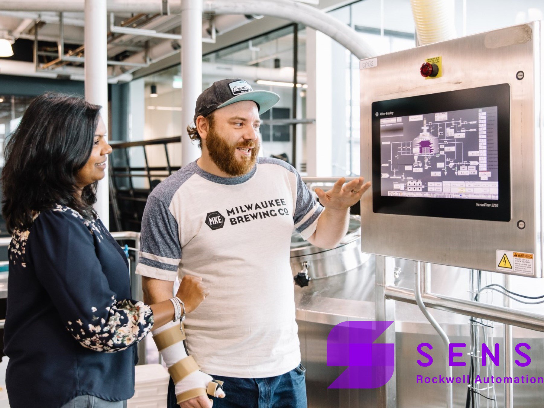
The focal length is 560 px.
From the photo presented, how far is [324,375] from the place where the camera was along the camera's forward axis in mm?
2774

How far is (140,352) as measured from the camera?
10.2ft

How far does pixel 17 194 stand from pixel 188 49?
261 cm

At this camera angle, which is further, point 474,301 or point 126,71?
point 126,71

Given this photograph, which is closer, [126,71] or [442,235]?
[442,235]

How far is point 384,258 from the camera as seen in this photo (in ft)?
6.52

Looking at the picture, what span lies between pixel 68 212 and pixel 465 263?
3.42ft

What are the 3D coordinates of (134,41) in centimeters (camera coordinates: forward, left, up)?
(803, 198, 234)

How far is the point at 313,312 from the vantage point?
8.93ft

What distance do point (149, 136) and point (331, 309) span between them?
9.02m

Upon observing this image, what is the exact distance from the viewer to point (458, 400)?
2391 millimetres

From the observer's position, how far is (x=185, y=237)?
1.56m

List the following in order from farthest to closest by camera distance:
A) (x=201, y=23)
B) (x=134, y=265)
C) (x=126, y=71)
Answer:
(x=126, y=71)
(x=134, y=265)
(x=201, y=23)

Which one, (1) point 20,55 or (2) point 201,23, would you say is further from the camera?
(1) point 20,55

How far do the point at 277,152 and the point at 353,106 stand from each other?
1195mm

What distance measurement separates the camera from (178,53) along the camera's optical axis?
9.12 m

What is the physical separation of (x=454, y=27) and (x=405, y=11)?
491 centimetres

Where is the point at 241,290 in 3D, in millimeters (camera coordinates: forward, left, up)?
(1550, 85, -239)

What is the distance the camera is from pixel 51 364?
126 centimetres

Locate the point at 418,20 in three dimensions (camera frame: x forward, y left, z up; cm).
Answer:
(180, -46, 58)

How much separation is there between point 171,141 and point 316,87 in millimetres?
2003

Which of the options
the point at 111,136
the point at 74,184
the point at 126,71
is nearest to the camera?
the point at 74,184

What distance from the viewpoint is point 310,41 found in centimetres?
695
